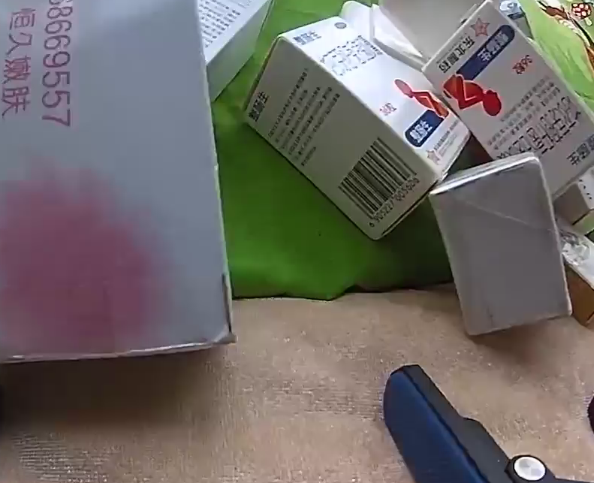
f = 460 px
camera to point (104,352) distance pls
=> 7.8cm
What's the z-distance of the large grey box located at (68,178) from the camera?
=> 7.9cm
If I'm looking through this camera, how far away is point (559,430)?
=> 10.4cm
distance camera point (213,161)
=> 8.7cm
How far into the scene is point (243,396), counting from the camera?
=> 10.4cm
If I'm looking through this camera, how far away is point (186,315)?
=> 8.2cm
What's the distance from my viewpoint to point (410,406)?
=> 9.9cm
